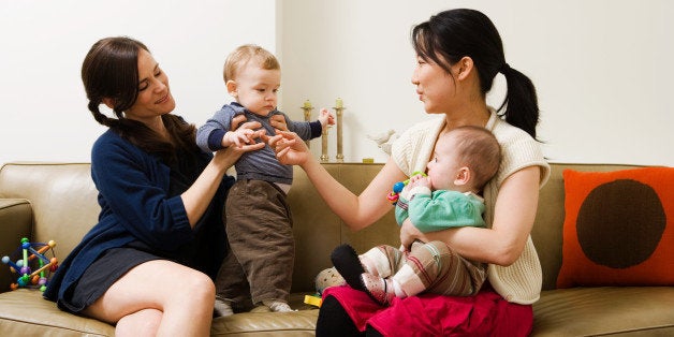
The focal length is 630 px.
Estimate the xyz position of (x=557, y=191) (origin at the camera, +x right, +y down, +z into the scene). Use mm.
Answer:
(831, 87, 2373)

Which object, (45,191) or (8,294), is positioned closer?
(8,294)

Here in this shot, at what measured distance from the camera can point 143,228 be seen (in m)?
1.83

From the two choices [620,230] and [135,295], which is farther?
[620,230]

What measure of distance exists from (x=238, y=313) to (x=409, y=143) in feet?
2.37

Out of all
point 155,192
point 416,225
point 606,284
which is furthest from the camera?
point 606,284

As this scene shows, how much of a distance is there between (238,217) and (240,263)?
146 mm

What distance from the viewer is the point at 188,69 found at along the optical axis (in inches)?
107

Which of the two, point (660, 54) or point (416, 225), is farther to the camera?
point (660, 54)

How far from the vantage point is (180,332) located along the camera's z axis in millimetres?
1531

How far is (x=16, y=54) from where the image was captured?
2.74 metres

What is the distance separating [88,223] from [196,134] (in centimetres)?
65

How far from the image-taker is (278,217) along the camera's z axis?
2027 millimetres

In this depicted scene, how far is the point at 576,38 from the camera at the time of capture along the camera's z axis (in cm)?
308

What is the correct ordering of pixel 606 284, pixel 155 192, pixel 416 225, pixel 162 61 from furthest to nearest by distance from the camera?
pixel 162 61 > pixel 606 284 > pixel 155 192 > pixel 416 225

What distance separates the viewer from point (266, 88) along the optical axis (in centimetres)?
203

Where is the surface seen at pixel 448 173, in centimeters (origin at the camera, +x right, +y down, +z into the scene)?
(28, 1, 160)

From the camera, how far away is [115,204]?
6.05 ft

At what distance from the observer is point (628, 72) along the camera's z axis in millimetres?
3076

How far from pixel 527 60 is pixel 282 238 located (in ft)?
5.67

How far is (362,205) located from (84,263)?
2.75ft

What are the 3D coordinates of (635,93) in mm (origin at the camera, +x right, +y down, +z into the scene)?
(1461, -365, 3078)

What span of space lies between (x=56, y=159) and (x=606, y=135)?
2575 mm
